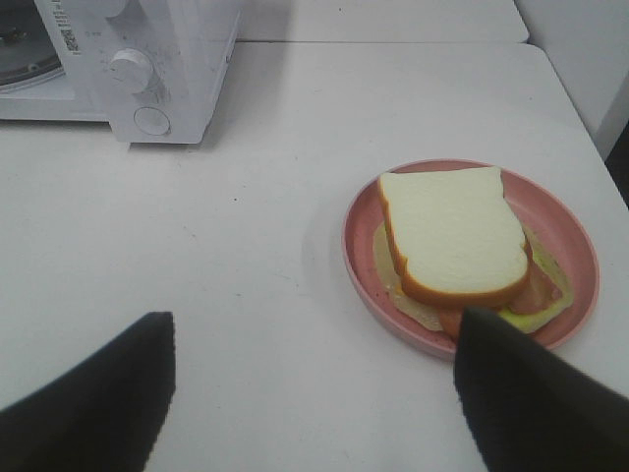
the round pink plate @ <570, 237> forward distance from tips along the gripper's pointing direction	11 inches
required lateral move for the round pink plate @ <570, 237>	right
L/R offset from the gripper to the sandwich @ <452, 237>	right 4 inches
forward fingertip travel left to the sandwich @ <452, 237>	10 inches
